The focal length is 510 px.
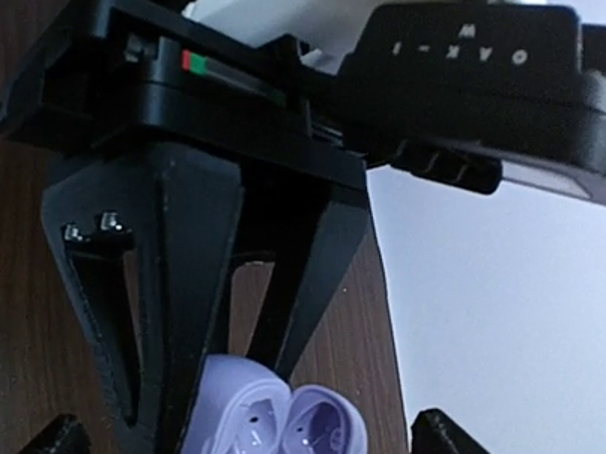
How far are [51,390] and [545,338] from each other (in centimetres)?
66.4

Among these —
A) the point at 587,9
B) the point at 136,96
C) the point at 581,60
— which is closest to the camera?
the point at 581,60

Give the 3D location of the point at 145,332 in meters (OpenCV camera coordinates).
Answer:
(-0.031, 0.022, 0.099)

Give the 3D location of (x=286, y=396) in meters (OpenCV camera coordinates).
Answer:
(-0.003, 0.037, 0.109)

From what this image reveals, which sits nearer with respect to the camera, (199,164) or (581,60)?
(581,60)

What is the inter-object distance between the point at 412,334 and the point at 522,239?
0.761 feet

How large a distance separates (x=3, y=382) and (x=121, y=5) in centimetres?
31.0

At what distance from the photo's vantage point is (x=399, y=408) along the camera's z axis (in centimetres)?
77.3

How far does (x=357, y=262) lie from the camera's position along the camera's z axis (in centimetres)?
75.3

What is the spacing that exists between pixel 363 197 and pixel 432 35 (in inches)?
2.53

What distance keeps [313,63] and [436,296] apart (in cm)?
73.0

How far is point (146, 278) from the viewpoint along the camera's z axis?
3.76 inches

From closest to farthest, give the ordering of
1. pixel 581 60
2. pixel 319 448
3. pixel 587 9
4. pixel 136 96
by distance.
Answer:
pixel 581 60 < pixel 136 96 < pixel 319 448 < pixel 587 9

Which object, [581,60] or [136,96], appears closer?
[581,60]

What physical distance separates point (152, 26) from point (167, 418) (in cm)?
8.0

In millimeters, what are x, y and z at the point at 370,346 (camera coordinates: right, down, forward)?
(101, 176, 737)

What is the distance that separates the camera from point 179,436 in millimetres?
102

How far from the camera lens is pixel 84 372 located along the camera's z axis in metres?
0.35

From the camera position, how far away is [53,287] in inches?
13.65

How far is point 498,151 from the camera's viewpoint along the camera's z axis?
6.4cm

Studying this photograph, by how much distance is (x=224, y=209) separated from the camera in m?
0.10

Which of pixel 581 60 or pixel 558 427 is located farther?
pixel 558 427

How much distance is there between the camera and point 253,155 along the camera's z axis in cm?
10.2
